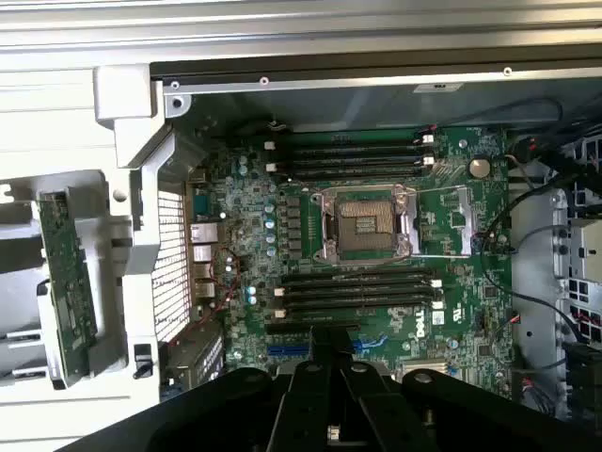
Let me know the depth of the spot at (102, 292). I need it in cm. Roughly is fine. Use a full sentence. Seen from the camera, the spot at (102, 292) lies at a depth of 37 cm.
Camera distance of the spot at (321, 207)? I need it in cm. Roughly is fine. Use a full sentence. The depth of the spot at (321, 207) is 36 cm.
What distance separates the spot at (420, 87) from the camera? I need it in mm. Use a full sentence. The z-distance from the camera to the spot at (420, 87) is 244 mm.
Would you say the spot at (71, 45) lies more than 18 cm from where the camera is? Yes
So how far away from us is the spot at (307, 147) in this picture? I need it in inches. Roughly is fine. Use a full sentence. The camera sees the spot at (307, 147) at a depth of 14 in.
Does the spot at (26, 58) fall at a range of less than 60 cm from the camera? Yes
